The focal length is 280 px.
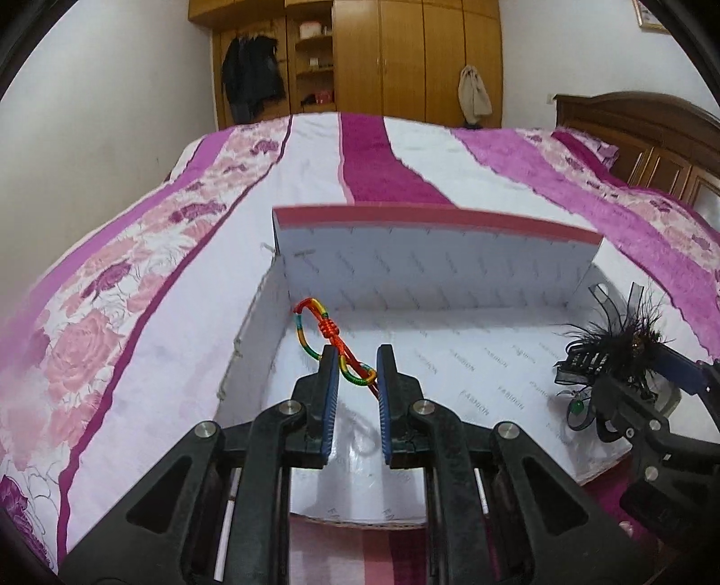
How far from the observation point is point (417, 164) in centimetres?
69.8

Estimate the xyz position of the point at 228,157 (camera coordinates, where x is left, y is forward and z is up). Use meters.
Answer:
(0.430, 0.798, 0.441)

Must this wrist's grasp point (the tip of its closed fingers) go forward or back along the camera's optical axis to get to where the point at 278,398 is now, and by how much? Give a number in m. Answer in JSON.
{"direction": "forward", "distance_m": 0.020}

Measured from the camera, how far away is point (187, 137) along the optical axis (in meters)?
1.911

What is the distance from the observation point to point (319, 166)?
0.655 m

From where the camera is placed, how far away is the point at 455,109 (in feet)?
6.575

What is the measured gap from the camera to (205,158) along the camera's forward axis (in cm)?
81.2

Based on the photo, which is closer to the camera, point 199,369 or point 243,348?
point 243,348

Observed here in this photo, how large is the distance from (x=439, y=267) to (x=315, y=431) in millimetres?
156

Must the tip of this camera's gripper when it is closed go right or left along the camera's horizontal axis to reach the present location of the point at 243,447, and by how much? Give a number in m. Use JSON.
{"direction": "left", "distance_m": 0.030}

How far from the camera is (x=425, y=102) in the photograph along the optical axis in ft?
6.499

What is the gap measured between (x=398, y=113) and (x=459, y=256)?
2396mm

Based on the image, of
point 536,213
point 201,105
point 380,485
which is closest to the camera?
point 380,485

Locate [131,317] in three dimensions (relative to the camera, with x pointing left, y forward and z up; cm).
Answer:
(21.1, 19.7, -2.9)

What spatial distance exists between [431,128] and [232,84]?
237.3cm

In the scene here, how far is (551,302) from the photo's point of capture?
21.1cm

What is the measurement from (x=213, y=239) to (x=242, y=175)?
0.383m

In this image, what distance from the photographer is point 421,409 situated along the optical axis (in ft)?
0.240

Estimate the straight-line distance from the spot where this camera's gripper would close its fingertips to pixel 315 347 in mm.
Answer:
62

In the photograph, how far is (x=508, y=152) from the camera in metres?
0.840

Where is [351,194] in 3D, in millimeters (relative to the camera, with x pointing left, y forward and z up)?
(6, 446, 154)

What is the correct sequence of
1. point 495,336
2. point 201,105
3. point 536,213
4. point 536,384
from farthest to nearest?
point 201,105 > point 536,213 > point 495,336 > point 536,384

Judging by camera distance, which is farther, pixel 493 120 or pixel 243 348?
pixel 493 120

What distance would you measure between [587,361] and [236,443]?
0.169 meters

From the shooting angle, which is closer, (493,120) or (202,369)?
(202,369)

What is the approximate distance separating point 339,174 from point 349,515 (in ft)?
1.971

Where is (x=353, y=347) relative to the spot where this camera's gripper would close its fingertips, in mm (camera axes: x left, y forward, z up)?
(1, 54, -6)
